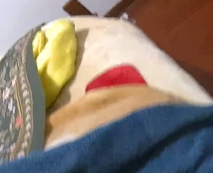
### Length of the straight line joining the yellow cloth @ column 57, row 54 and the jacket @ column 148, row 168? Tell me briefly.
They're about 26.4 centimeters apart.

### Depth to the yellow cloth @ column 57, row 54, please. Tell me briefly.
Around 31.9 centimeters.

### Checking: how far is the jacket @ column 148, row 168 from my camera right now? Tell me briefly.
It's roughly 9.9 centimeters from the lens.

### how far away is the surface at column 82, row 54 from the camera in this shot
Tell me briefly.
Depth: 34.2 centimeters.

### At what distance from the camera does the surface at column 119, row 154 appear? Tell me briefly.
About 10.1 centimeters from the camera.

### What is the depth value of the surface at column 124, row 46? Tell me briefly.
Depth: 32.7 centimeters.

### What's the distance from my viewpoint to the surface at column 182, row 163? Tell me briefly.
Roughly 9.4 centimeters from the viewpoint.

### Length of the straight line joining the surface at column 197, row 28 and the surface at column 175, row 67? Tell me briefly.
Approximately 78.0 centimeters.

